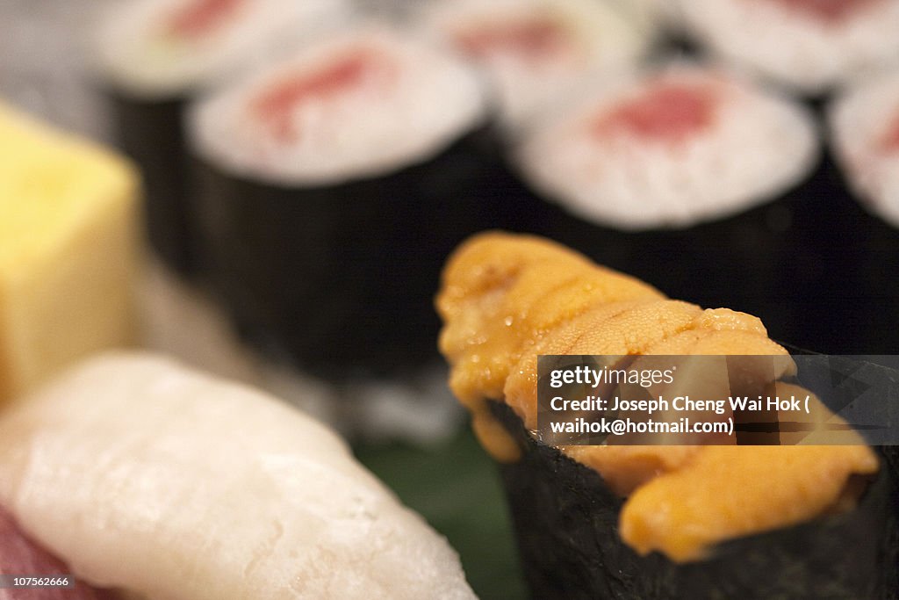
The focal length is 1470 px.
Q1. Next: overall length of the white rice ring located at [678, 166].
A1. 2.6 centimetres

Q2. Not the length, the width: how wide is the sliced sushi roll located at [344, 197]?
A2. 2.9 centimetres

